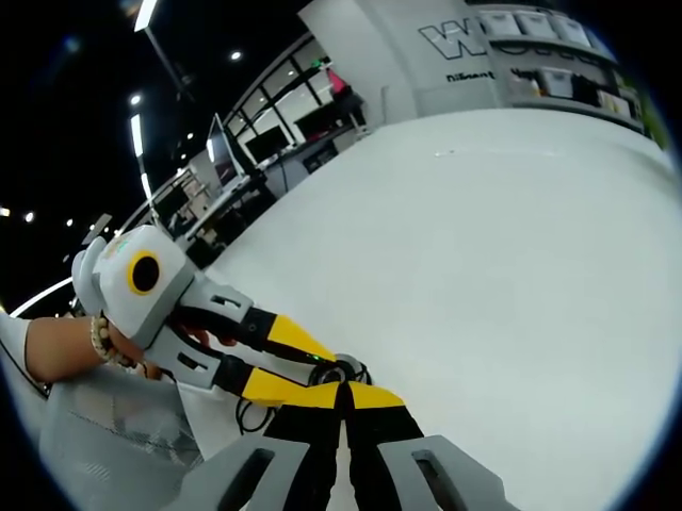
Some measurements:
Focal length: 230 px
the wheel @ column 327, row 373 further than 5.9cm from cam
(yes/no)
Answer:
yes
the spot at pixel column 247, row 237 further than 30cm from cam
(yes/no)
Answer:
yes
the spot at pixel column 409, row 232 further than 9.7cm from cam
(yes/no)
Answer:
yes
the spot at pixel column 158, row 190 further than 150cm from cam
(yes/no)
Answer:
yes
the spot at pixel column 211, row 383 further than 9cm from cam
(yes/no)
Answer:
yes
